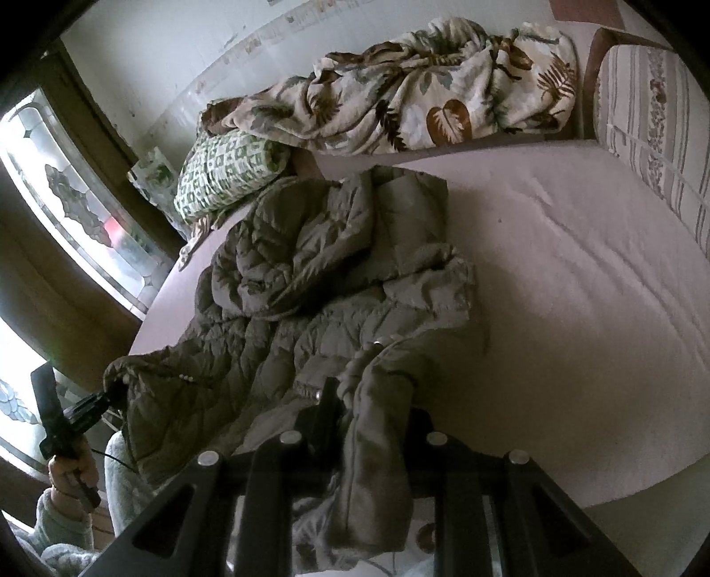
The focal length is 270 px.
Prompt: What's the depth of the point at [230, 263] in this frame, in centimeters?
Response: Maybe 40.5 centimeters.

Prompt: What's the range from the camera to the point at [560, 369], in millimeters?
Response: Depth: 216 millimeters.

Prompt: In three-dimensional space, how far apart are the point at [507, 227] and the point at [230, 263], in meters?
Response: I get 0.436 meters.

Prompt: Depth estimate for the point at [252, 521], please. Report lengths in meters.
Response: It's 0.044 meters away.

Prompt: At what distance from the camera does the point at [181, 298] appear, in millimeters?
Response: About 568 millimeters.

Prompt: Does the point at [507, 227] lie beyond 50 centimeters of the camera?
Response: nope

